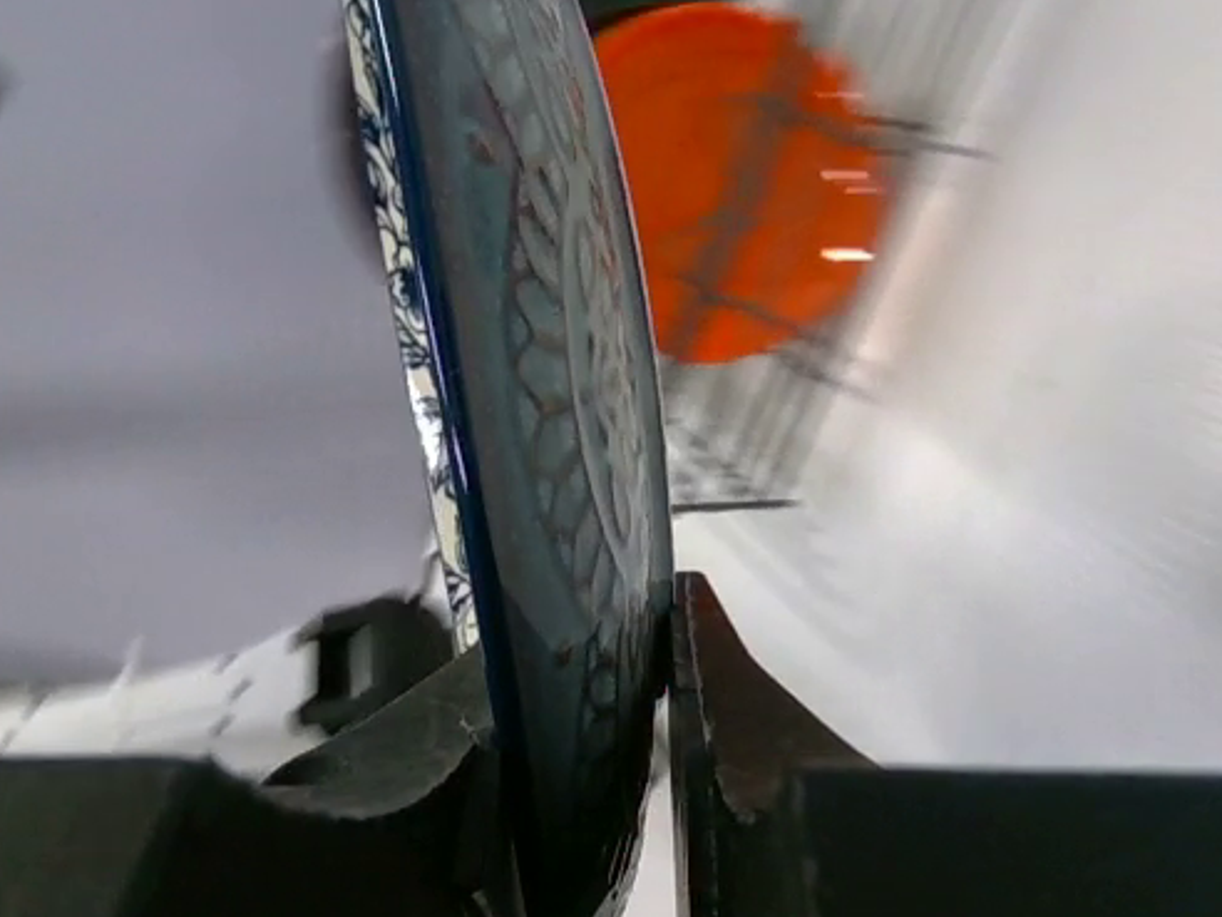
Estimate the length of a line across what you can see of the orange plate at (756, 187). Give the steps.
True size ≈ 14.4 cm
Edge pixels: (716, 2), (787, 338)
Apparent size = √((787 − 716)² + (338 − 2)²) = 343 px
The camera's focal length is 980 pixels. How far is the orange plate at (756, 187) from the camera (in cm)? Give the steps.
Distance = focal length × true size ÷ apparent size = 980 × 14.4 ÷ 343 = 41.1 cm
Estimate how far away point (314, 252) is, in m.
0.698
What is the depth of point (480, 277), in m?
0.083
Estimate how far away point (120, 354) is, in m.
0.681
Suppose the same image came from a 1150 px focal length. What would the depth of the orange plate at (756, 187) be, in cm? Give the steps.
Distance = focal length × true size ÷ apparent size = 1150 × 14.4 ÷ 343 = 48.3 cm
